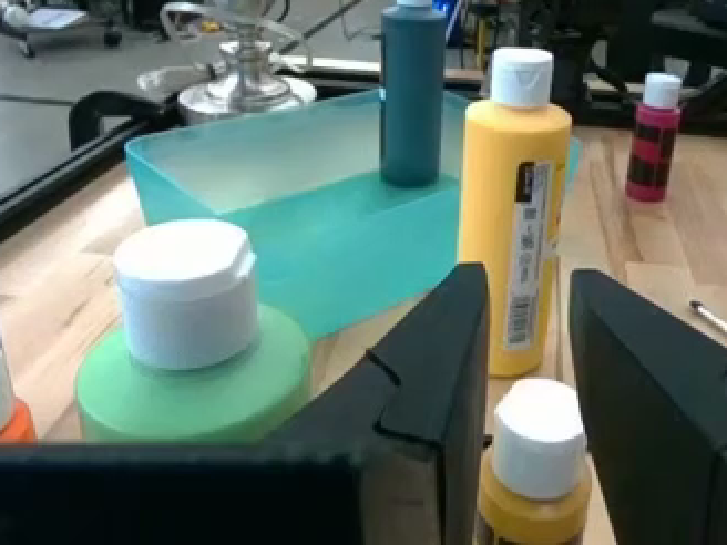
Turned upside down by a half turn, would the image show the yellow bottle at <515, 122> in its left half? yes
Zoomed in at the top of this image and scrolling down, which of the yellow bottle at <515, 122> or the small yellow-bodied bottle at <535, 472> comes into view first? the yellow bottle
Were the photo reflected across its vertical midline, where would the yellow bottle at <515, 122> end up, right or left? left
